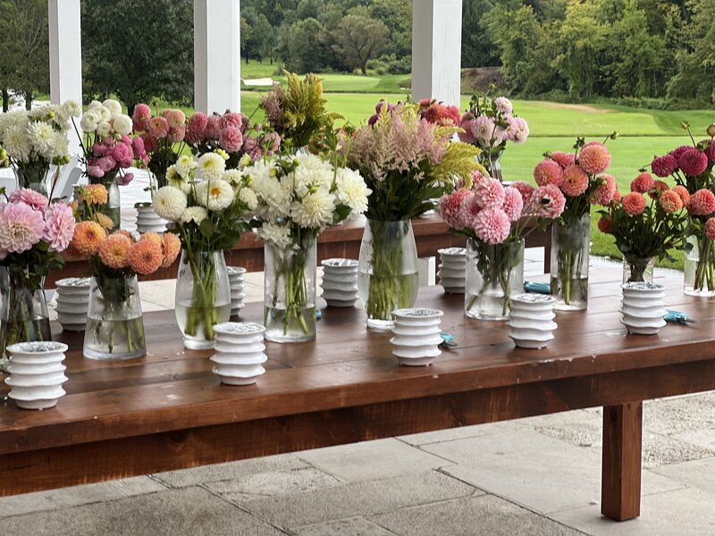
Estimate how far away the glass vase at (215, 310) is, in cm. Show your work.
Edge pixels: (204, 251), (204, 350)
Actual span ≈ 20.2 cm
Apparent span = 350 - 251 = 99 px
Focal length ≈ 1180 px
Depth = focal length × actual span / apparent span = 1180 × 20.2 / 99 = 240.8 cm
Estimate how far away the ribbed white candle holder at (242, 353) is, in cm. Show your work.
Edge pixels: (238, 322), (238, 385)
Actual span ≈ 11.5 cm
Apparent span = 385 - 322 = 63 px
Depth = focal length × actual span / apparent span = 1180 × 11.5 / 63 = 215.4 cm
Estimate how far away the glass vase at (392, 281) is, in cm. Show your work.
Edge pixels: (388, 221), (388, 330)
Actual span ≈ 24.2 cm
Apparent span = 330 - 221 = 109 px
Depth = focal length × actual span / apparent span = 1180 × 24.2 / 109 = 262.0 cm
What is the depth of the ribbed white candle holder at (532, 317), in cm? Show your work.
Edge pixels: (532, 293), (532, 348)
Actual span ≈ 11.5 cm
Apparent span = 348 - 293 = 55 px
Depth = focal length × actual span / apparent span = 1180 × 11.5 / 55 = 246.7 cm
